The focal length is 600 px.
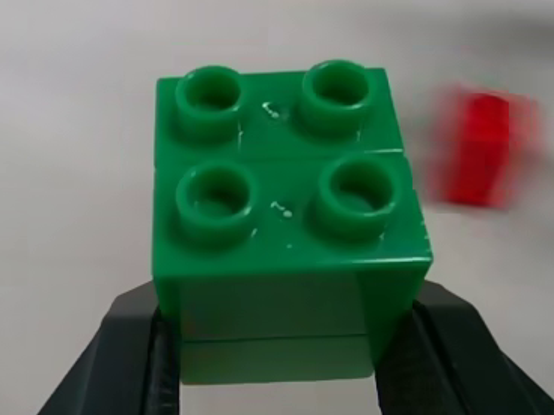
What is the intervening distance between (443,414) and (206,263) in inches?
1.28

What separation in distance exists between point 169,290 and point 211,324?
0.010 metres

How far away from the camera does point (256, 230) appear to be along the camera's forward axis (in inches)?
2.98

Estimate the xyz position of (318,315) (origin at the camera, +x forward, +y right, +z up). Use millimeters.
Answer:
(81, 6, -15)

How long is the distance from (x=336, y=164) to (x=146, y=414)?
0.038m

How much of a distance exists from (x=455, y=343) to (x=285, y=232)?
0.98 inches

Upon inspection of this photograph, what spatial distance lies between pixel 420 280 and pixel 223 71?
0.040 metres

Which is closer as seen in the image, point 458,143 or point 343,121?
point 343,121

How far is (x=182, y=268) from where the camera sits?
0.073m

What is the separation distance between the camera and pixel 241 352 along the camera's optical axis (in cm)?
8.9

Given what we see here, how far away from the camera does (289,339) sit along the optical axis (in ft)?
0.283

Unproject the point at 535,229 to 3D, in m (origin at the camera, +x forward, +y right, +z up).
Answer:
(0.250, 0.104, -0.009)

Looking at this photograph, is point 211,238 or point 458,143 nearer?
point 211,238

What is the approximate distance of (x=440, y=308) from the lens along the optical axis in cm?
8.2

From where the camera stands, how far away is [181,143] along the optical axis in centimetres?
8.4

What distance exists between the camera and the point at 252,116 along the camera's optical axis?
87 mm

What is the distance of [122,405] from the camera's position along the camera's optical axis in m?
0.063

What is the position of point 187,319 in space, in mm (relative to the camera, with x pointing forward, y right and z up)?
(80, -12, -15)

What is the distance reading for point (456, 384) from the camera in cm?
6.8
